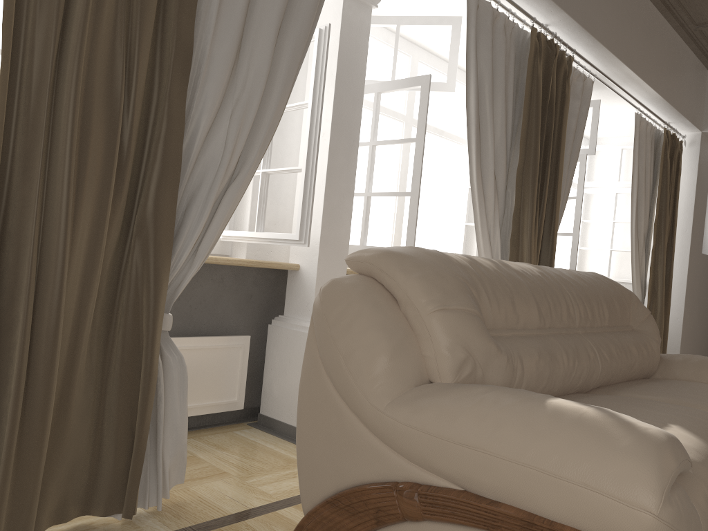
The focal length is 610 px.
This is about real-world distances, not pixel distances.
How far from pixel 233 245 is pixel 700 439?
2.17m

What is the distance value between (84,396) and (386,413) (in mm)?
850

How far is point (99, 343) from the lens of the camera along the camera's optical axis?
1.78 meters

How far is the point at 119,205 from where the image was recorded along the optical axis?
1.72 meters

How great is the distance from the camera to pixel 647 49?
4.30m

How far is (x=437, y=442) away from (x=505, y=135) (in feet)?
7.37

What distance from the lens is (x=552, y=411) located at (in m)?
1.31

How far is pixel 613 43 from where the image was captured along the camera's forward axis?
3.85m

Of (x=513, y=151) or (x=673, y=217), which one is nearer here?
(x=513, y=151)

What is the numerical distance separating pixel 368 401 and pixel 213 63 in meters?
1.16

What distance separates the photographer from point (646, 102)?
15.7 feet

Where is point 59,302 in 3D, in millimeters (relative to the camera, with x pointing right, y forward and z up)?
(-738, 1535, -93)

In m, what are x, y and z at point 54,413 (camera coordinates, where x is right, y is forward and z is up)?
(-0.79, 1.61, -0.39)

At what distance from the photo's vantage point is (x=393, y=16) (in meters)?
3.41

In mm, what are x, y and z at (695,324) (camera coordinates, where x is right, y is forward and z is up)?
(3236, 5803, -560)

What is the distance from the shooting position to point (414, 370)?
1606 mm

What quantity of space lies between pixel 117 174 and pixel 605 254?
17.3ft

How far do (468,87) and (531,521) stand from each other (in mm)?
2281

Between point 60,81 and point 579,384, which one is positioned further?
point 579,384

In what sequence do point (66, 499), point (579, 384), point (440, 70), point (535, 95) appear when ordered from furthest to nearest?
point (440, 70), point (535, 95), point (579, 384), point (66, 499)

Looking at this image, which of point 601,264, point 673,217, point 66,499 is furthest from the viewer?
point 601,264

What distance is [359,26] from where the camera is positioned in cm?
293

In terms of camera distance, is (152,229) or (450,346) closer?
(450,346)
